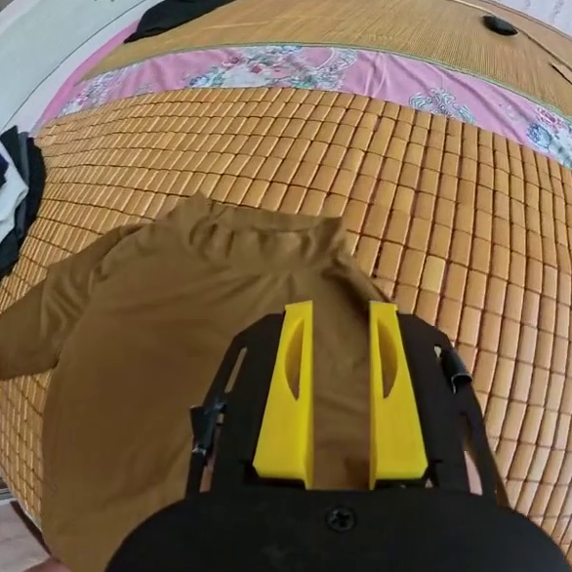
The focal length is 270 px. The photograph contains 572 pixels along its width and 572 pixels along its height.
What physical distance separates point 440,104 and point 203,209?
33.3 centimetres

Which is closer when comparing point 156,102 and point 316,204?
point 316,204

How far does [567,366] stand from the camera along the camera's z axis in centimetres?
15.7

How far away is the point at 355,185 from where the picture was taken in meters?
0.261

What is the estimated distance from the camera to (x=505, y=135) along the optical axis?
251 millimetres

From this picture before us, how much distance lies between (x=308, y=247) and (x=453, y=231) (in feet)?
0.461

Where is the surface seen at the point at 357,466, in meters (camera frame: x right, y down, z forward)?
(0.052, 0.143, 0.181)

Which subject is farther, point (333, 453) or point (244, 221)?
point (244, 221)

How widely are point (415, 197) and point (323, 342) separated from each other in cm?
17.0

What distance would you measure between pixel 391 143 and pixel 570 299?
0.857 feet

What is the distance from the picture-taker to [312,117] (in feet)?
1.007

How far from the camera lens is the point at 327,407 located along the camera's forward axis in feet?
0.666

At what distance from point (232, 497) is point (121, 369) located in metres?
0.268

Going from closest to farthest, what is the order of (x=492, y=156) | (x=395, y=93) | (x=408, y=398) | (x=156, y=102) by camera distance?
(x=408, y=398) < (x=492, y=156) < (x=395, y=93) < (x=156, y=102)

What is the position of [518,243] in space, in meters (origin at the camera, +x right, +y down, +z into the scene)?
(0.229, -0.048, 0.205)

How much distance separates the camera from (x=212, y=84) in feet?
1.282

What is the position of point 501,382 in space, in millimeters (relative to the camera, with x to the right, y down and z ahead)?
(180, 81, 173)

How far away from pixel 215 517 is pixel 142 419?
0.246 metres

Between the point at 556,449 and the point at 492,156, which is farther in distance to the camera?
the point at 492,156

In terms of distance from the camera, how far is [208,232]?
0.276m

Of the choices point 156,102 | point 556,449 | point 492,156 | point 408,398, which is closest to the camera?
point 408,398

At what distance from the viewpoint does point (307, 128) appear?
0.988ft

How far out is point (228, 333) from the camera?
0.242 meters
